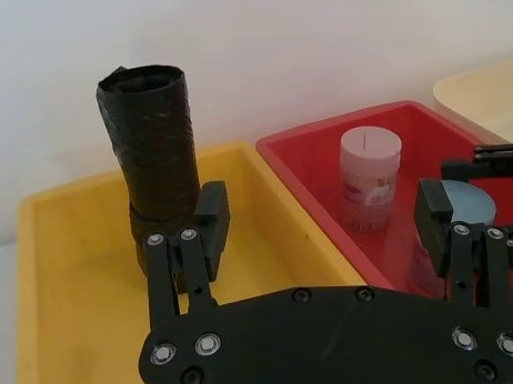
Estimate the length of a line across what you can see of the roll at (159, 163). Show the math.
Actual span ≈ 4.4 cm
Endpoints: (123, 173), (194, 154)
Span in pixels = √((194 − 123)² + (173 − 154)²) = 73 px
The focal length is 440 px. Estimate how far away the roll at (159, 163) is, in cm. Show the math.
Depth = focal length × actual span / span in pixels = 440 × 4.4 / 73 = 26.5 cm
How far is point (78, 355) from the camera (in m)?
0.289
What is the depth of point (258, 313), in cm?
11.6
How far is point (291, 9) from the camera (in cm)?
39.5
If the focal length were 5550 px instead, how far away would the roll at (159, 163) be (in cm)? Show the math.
Depth = focal length × actual span / span in pixels = 5550 × 4.4 / 73 = 334.5 cm
